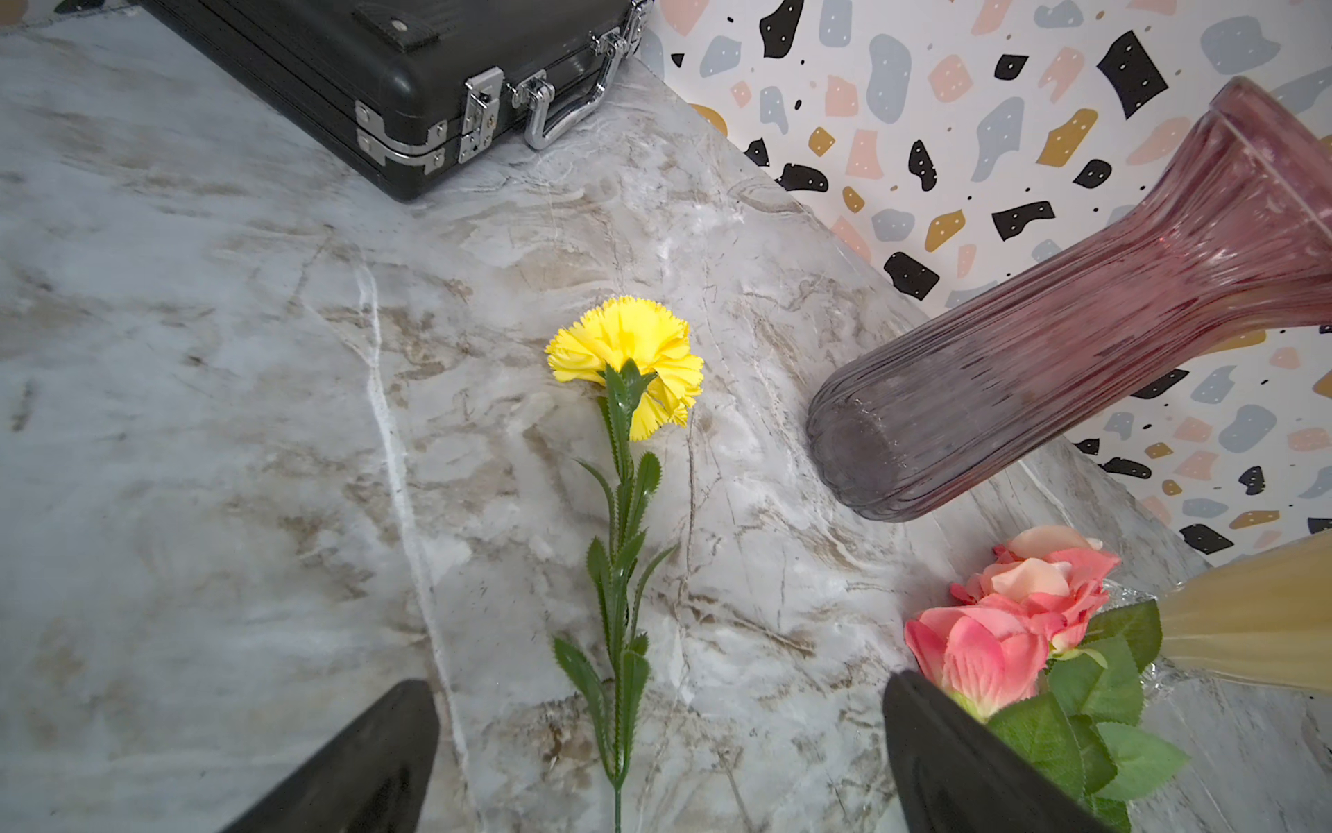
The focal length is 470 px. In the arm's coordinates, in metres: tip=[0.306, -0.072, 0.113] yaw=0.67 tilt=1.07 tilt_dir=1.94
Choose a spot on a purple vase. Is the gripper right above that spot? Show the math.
Purple vase: at (1140, 314)
Spot straight below the gripper: (525, 709)
Error right in the image: about 0.193 m
Error up in the image: about 0.131 m
Image right, in the arm's axes = (cos(yaw), sin(yaw)) = (cos(0.67), sin(0.67)) = (0.784, 0.621)
Image up, in the arm's axes = (-sin(yaw), cos(yaw)) = (-0.621, 0.784)
Move = error right * image right + error up * image up = 0.193 * (0.784, 0.621) + 0.131 * (-0.621, 0.784) = (0.070, 0.223) m
Target = tip + move = (0.306, -0.072) + (0.070, 0.223) = (0.376, 0.151) m
Distance to move = sqrt(0.070^2 + 0.223^2) = 0.234 m
Lined up (within 0.02 m)? 0.234 >= 0.02, so no
